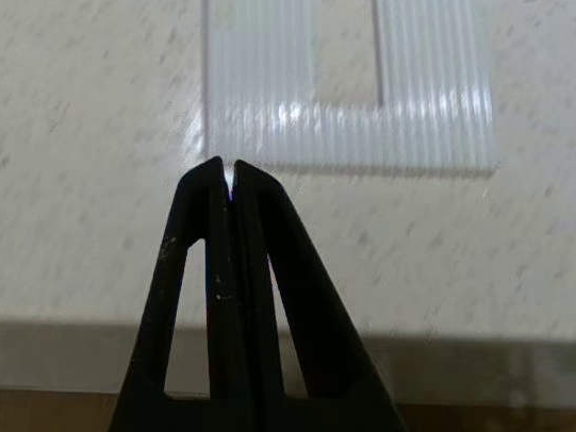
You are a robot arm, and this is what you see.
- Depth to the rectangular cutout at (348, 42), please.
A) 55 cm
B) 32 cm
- B) 32 cm
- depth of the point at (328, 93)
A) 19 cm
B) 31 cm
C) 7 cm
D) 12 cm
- B) 31 cm
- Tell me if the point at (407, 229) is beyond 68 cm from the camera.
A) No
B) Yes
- A) No
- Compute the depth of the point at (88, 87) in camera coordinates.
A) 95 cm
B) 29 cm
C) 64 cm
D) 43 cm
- B) 29 cm
